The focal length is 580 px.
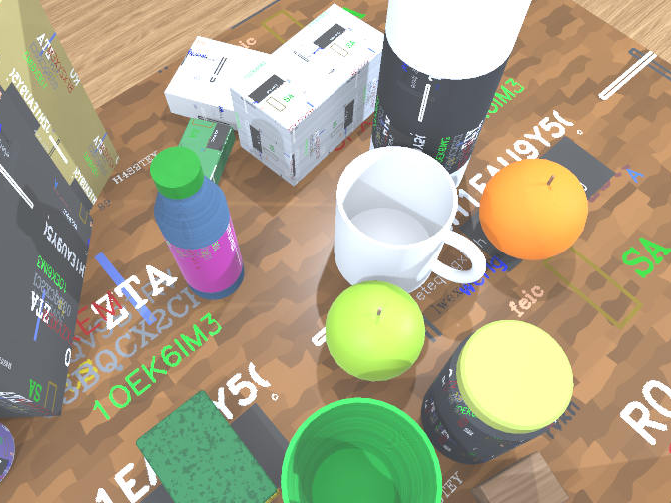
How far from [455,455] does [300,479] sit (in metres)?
0.11

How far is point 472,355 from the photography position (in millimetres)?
326

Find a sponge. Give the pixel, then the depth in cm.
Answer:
[204,457], 39.1 cm

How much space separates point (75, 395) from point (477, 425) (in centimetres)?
29.7

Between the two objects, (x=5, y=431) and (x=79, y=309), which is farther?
(x=79, y=309)

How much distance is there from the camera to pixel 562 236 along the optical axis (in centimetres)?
44.4

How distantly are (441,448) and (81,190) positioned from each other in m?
0.35

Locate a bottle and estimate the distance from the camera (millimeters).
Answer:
(196,224), 373 millimeters

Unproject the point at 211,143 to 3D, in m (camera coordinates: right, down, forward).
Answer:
(-0.111, -0.097, 0.519)

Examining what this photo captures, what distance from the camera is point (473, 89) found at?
39.5 centimetres

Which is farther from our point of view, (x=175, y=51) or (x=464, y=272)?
(x=175, y=51)

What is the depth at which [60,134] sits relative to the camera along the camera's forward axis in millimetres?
438

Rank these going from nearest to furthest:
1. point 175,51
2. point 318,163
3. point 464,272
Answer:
point 464,272 → point 318,163 → point 175,51

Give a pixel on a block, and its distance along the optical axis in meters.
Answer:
[522,484], 0.388 meters

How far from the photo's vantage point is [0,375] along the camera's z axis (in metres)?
0.35

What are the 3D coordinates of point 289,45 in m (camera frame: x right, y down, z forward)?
(-0.039, -0.175, 0.495)

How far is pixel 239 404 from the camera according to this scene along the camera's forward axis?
43.7 cm

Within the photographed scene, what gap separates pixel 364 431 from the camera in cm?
39.0

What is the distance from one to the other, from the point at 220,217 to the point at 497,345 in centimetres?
19.1

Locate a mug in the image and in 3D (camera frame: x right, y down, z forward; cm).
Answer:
[398, 214], at (5.5, -3.3, 51.1)

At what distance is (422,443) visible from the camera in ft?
1.13
